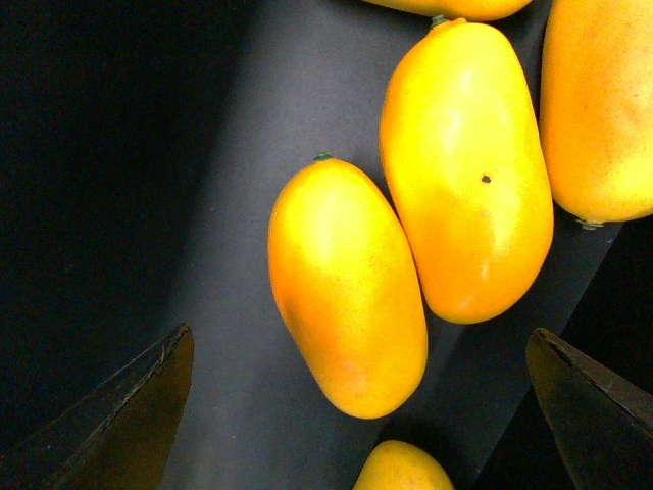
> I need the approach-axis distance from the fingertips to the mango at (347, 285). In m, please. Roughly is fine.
0.04 m.
